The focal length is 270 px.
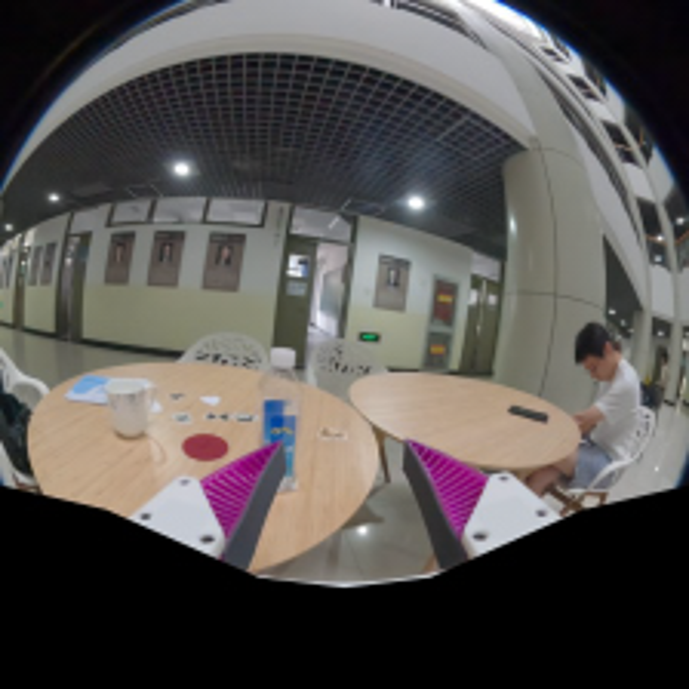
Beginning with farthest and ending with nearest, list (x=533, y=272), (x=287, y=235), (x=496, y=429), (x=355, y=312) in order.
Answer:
(x=355, y=312)
(x=287, y=235)
(x=533, y=272)
(x=496, y=429)

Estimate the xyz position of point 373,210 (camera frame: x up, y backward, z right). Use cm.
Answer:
(209.7, -388.6, 45.6)

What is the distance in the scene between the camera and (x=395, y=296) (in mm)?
4737

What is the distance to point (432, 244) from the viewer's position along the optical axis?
15.621 feet

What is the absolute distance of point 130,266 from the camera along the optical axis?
10.938ft

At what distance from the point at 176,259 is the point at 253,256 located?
133.0cm

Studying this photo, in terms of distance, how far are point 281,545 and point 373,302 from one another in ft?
14.90

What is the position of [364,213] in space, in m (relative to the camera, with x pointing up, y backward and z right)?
(2.153, -4.114, 0.326)

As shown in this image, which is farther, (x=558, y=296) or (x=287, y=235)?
(x=287, y=235)

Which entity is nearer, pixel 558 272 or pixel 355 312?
pixel 558 272

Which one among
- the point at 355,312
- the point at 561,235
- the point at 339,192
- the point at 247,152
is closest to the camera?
the point at 561,235

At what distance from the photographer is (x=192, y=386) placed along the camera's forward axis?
2.317 feet

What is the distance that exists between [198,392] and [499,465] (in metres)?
0.79

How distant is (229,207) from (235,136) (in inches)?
83.04

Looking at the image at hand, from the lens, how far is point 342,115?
1.51m

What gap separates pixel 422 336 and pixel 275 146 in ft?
13.60

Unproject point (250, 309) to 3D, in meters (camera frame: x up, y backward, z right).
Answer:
(0.544, -4.088, -1.497)

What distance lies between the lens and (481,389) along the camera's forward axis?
1.14m

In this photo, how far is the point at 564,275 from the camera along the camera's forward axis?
1260mm

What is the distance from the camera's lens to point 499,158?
1642mm

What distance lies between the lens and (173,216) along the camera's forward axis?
11.235 feet

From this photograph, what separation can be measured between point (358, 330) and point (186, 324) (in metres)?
2.93

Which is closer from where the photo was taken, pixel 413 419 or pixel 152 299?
pixel 413 419
